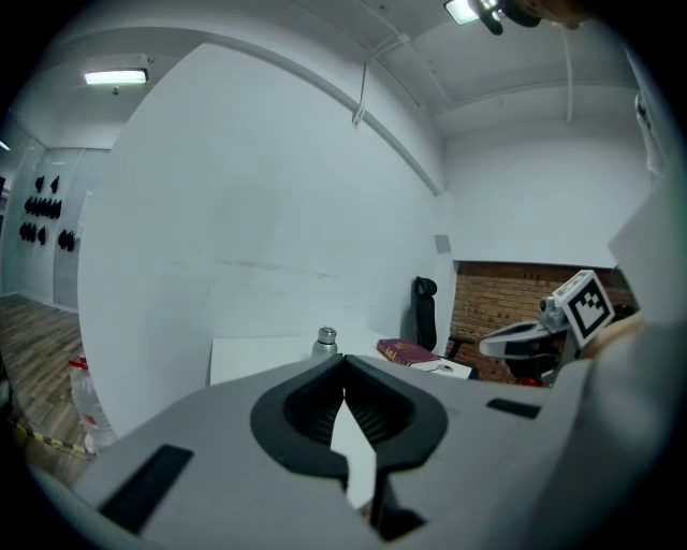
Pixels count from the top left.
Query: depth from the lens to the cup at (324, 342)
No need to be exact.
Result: Estimated at 44 cm.
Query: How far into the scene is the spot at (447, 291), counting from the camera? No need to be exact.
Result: Estimated at 162 cm.
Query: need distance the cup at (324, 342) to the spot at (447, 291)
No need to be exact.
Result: It's about 168 cm.
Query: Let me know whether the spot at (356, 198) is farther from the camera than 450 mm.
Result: Yes.
